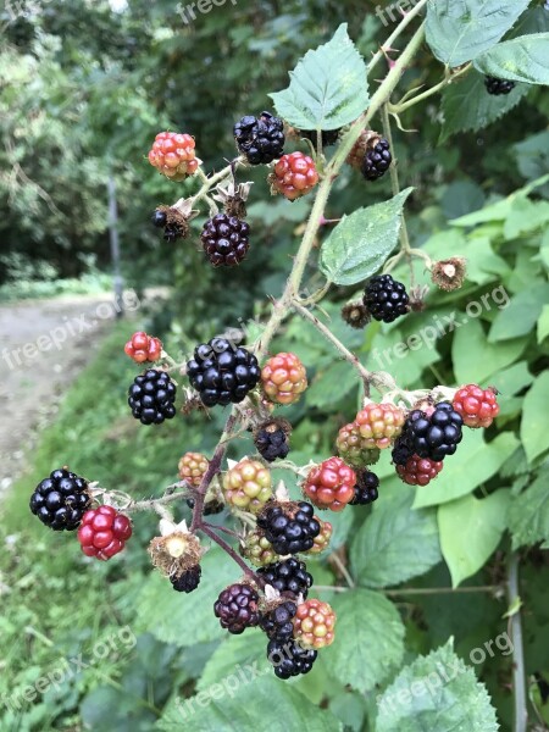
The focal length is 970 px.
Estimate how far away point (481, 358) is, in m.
0.487
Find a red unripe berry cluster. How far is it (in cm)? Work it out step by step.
Location: (104, 532)
Endpoints: (83, 552), (122, 515)
Span in the image = √((122 − 83)² + (552 − 515)²) = 54 px
Real span ≈ 1.6 cm
Distance = focal length × real span / span in the image = 970 × 1.6 / 54 = 28.7 cm
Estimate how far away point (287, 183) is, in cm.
30.3
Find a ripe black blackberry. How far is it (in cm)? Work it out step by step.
Location: (222, 372)
Endpoints: (187, 364), (258, 380)
Span in the image = √((258 − 187)² + (380 − 364)²) = 73 px
Real span ≈ 2.0 cm
Distance = focal length × real span / span in the image = 970 × 2.0 / 73 = 26.6 cm
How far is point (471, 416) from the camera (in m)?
0.293
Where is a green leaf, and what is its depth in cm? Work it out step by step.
Location: (245, 708)
Endpoints: (165, 710), (328, 713)
Span in the image = √((328 − 165)² + (713 − 710)²) = 163 px
Real span ≈ 6.5 cm
Distance = focal length × real span / span in the image = 970 × 6.5 / 163 = 38.7 cm
